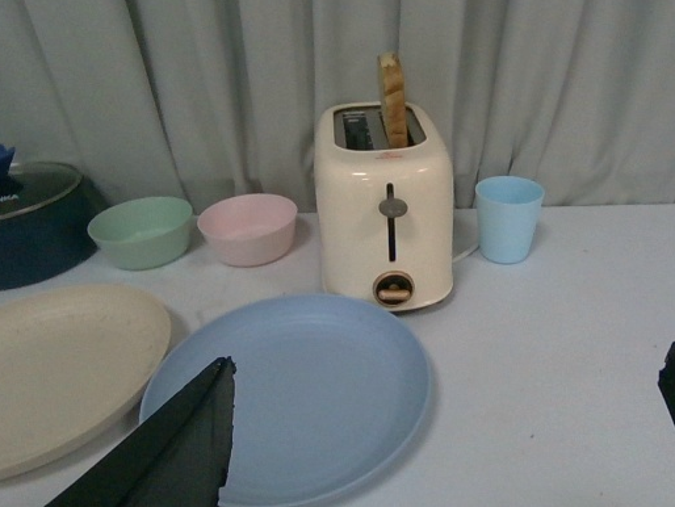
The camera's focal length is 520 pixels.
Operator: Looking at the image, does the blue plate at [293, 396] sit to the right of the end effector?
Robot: no
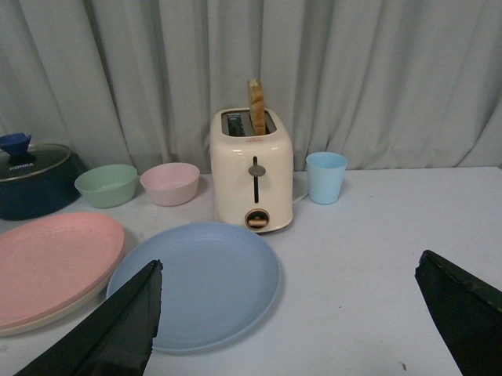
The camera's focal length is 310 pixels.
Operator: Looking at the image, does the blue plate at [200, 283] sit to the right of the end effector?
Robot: no
